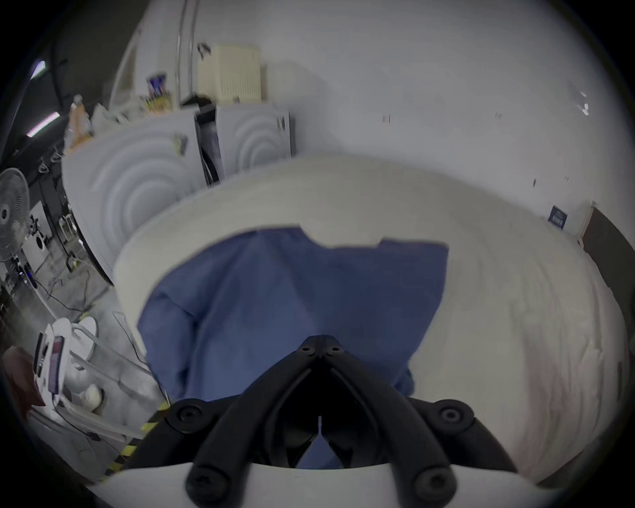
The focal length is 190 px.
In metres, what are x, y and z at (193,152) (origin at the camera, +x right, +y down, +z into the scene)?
(-0.501, -0.411, 0.580)

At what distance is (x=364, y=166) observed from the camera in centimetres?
68.8

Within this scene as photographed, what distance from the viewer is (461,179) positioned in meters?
0.806

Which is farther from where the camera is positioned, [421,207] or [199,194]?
[199,194]

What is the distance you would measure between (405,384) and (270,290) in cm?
16.9

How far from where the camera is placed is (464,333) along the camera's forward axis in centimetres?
16.7

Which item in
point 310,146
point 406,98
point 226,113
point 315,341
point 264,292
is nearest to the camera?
point 315,341

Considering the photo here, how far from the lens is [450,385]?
127 mm

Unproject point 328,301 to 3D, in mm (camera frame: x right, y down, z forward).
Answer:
(11, 48, 187)

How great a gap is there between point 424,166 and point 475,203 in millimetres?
533

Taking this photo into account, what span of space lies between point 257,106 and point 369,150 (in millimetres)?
695

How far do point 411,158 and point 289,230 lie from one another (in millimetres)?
978

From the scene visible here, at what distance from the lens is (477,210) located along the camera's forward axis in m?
0.435

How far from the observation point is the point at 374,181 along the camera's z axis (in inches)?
21.40

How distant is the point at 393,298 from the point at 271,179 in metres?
0.530

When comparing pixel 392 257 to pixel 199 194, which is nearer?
pixel 392 257

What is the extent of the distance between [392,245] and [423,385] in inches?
7.54

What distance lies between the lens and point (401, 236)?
31.5cm

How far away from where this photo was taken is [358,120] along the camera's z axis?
934mm

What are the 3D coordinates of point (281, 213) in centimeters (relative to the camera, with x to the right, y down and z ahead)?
(-7.6, -8.5, 38.2)

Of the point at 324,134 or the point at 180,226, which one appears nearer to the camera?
the point at 180,226

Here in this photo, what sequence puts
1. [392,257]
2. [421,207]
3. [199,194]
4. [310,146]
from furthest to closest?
[310,146] → [199,194] → [421,207] → [392,257]

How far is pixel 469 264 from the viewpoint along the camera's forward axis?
0.835ft
